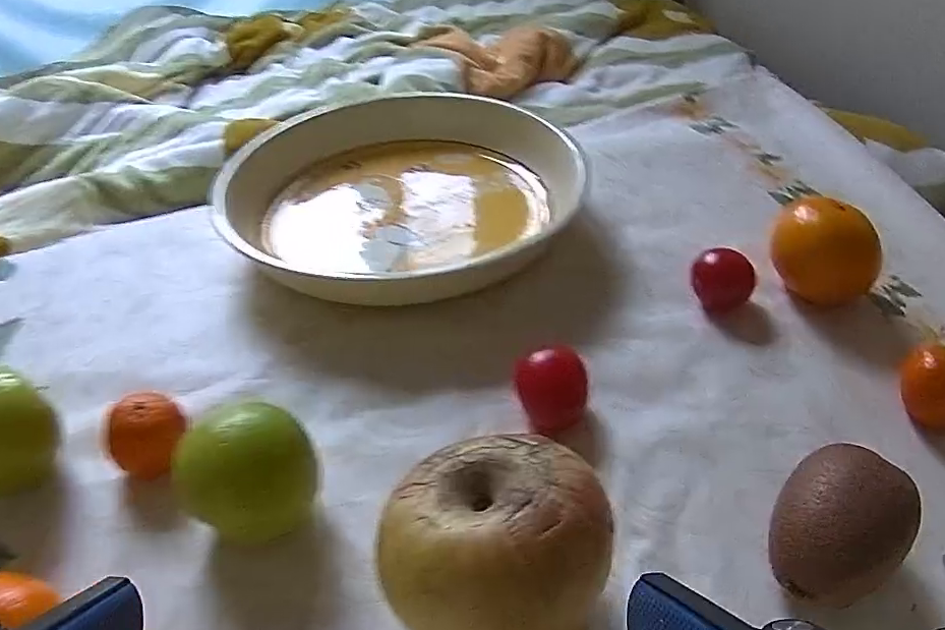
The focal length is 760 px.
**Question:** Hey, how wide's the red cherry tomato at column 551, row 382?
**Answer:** About 2.7cm

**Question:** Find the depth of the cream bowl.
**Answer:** About 41.7cm

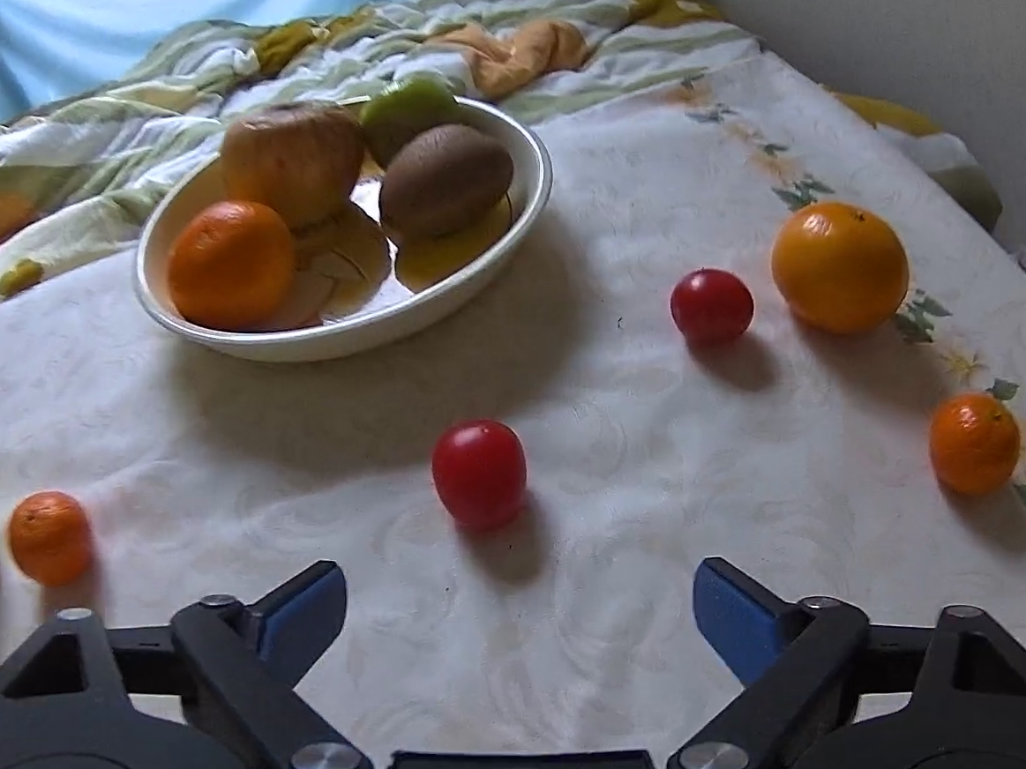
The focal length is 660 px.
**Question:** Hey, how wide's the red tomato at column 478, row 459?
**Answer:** About 2.8cm

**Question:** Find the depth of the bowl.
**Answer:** About 28.6cm

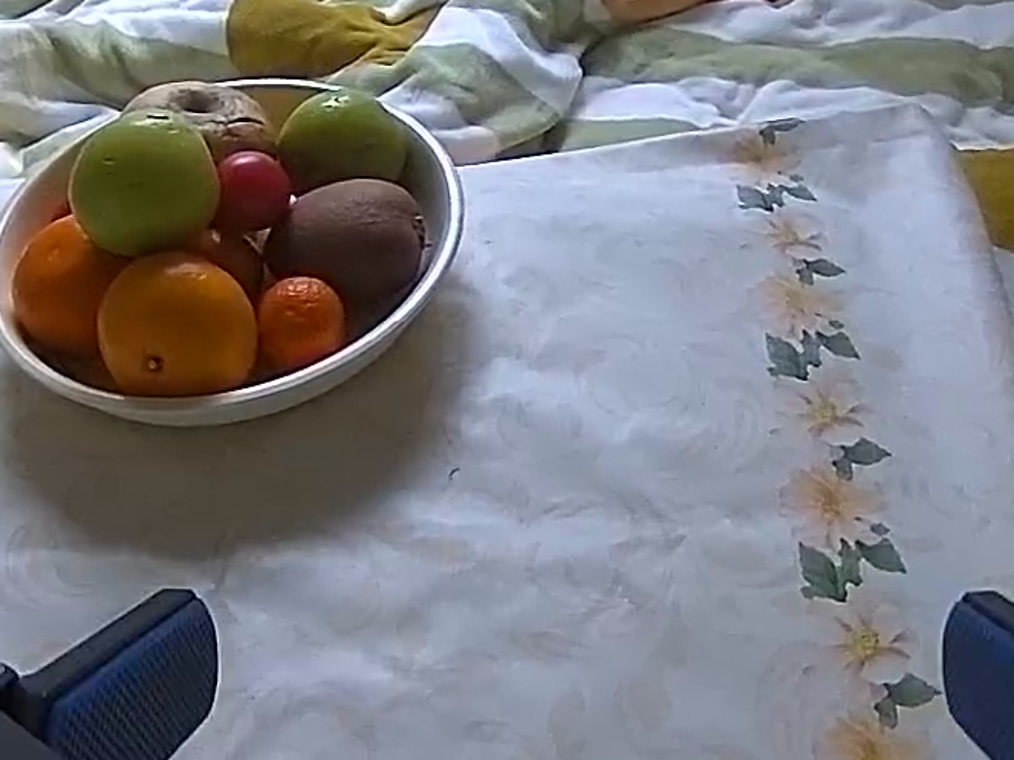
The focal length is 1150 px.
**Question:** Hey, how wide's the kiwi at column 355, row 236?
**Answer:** About 5.4cm

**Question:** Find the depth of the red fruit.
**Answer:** About 40.8cm

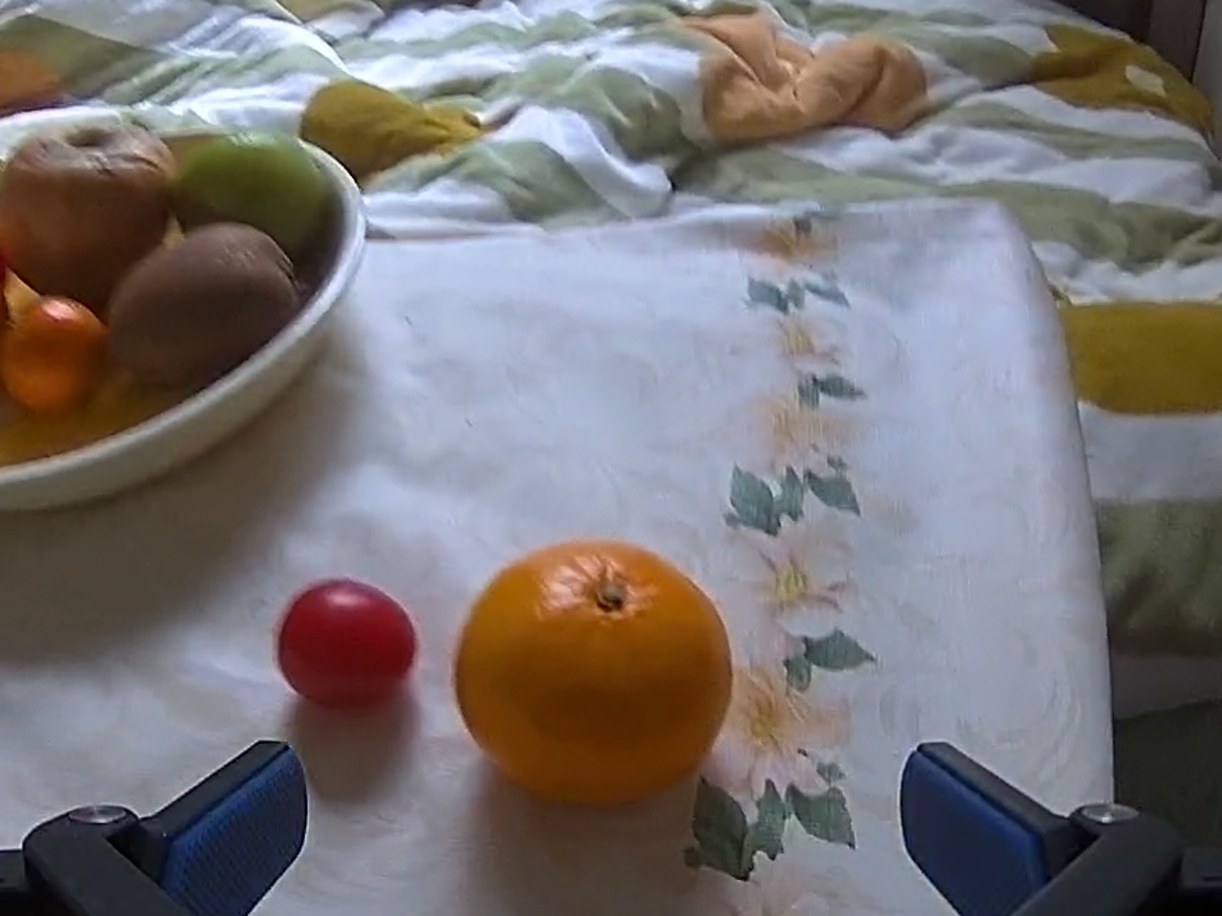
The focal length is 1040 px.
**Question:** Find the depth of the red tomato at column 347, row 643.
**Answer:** About 22.6cm

